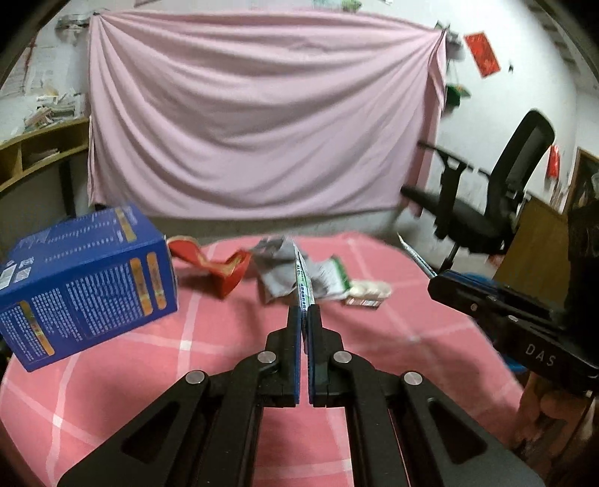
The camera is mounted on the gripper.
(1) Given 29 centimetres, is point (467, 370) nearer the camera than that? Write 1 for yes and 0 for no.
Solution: 1
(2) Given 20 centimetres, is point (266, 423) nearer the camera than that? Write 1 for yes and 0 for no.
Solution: 1
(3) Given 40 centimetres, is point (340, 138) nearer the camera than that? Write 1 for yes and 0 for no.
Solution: 0
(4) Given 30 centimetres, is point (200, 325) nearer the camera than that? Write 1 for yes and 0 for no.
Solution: 1
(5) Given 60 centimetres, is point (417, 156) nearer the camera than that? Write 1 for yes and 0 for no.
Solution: 0
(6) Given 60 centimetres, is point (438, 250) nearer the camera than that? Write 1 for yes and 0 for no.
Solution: 0
